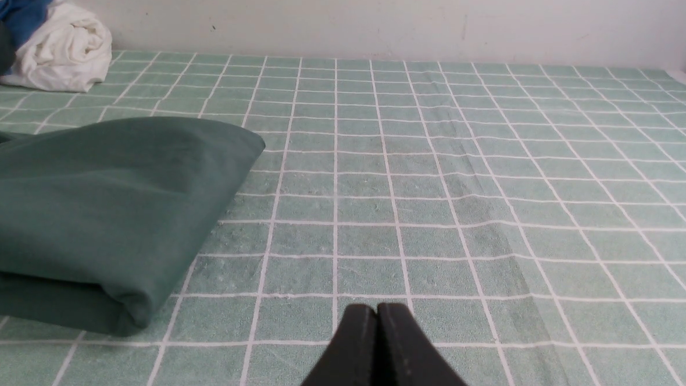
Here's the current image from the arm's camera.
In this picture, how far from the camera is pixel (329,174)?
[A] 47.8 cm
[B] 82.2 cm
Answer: [A]
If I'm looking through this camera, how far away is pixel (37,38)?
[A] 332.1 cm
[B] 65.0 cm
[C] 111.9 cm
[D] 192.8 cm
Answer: [B]
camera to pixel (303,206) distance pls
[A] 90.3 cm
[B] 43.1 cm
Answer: [B]
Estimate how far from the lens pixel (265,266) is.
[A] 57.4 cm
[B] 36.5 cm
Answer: [B]
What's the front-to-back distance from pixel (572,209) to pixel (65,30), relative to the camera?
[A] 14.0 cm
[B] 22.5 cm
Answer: [B]
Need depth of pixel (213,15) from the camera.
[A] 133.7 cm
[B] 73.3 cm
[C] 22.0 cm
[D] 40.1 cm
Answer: [B]
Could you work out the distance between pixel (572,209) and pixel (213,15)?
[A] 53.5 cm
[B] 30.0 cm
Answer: [A]
